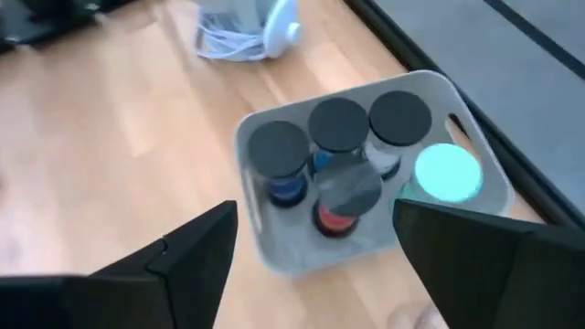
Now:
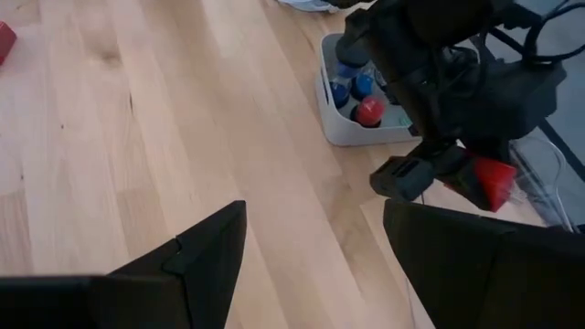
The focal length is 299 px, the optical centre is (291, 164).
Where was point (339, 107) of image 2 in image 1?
[291, 206]
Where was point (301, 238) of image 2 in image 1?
out of view
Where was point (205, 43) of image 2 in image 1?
[111, 142]
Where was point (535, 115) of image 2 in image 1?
moved
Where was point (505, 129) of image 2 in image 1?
moved
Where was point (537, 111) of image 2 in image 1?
moved
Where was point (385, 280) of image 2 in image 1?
out of view
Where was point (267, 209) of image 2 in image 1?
out of view
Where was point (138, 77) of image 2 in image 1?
[26, 211]
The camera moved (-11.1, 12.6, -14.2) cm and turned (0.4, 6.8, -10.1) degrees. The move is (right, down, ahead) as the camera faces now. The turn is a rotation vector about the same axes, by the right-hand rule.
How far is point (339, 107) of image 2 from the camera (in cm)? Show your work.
Same point in image 1: (291, 206)
Lens distortion: small
With the camera's turn undone = (291, 206) rotated by (-0.4, -6.8, 10.1) degrees = (248, 205)
Shift in y = 205 − 107 = 98 px
Pixels from centre = 205 − 164 = 41 px
Depth = (focal length × move down − pixels from centre × move ahead) ÷ shift = (299 × 12.6 − 41 × (-14.2)) ÷ 98 = (3767.4 − (-582.2)) ÷ 98 = 4349.6 ÷ 98 = 44.4 cm
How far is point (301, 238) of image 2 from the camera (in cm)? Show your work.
Same point in image 1: out of view, so can't triangulate
Depth ≈ 36.9 cm
